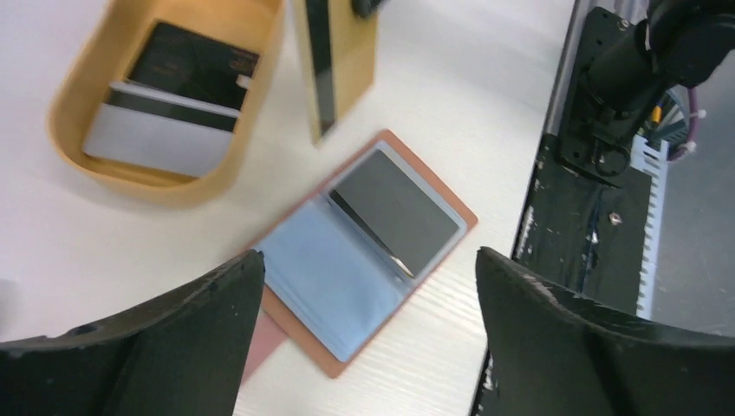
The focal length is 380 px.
1. Looking from the gripper camera, is the dark card located at (400, 209) or the gold credit card located at (347, 61) the one farther from the fingertips?
the dark card
2. In this photo, is the gripper on the left or the right side of the open card holder located at (316, 281)?
right
3. If the gripper were moved 3 centimetres forward, would its fingertips pass beyond the open card holder located at (316, 281)? Return a boolean.
false
